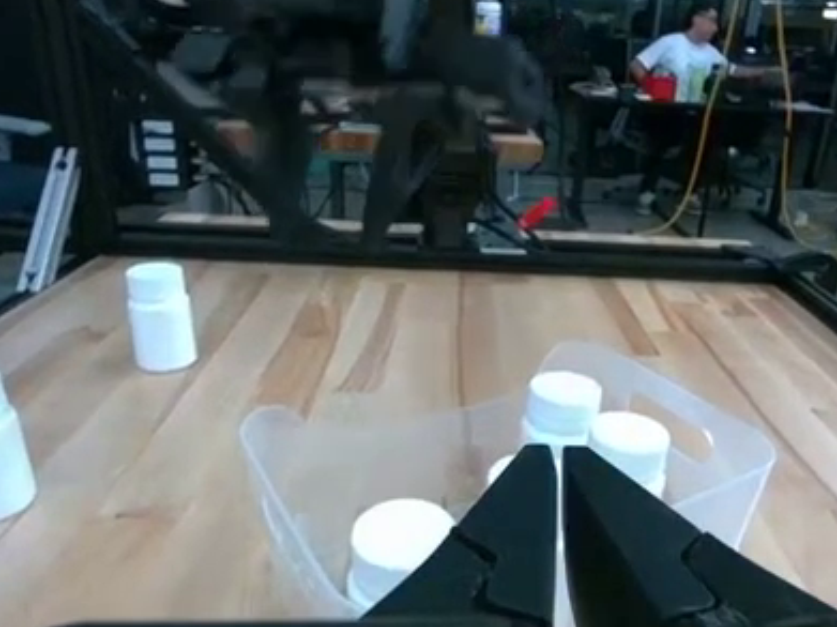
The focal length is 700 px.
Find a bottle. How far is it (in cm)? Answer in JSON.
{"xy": [159, 302], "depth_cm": 48.0}
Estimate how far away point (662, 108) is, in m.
3.761
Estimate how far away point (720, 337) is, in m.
0.628
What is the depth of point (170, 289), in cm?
48.3
